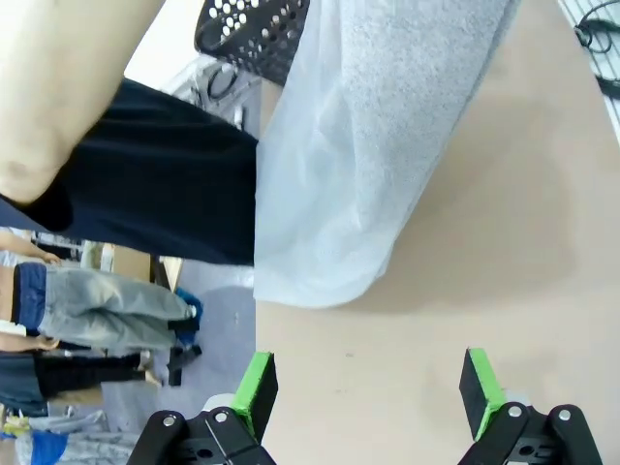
Comparing how far the spot at x=480, y=165 and the spot at x=147, y=411 are from the camera, the nearer is the spot at x=480, y=165.
As the crow flies, the spot at x=303, y=348 to the spot at x=170, y=360 is 1902 millimeters.
The depth of the spot at x=170, y=360 is 2080 millimeters.
Seen from the camera, the spot at x=575, y=383 lies at a depth of 296 millimeters.
The real-world distance between the spot at x=575, y=383 and the spot at x=147, y=411 is approximately 2862 millimeters.
Between the spot at x=508, y=295 and the spot at x=303, y=348, the one lying at greater depth is the spot at x=303, y=348.
